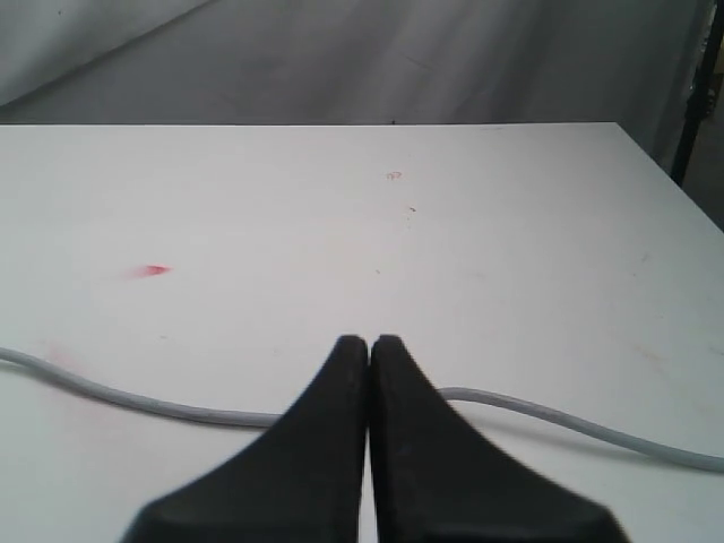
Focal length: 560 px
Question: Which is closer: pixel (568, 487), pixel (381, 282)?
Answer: pixel (568, 487)

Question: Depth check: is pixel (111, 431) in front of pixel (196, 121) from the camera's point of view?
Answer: yes

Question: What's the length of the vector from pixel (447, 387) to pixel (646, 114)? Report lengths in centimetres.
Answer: 82.1

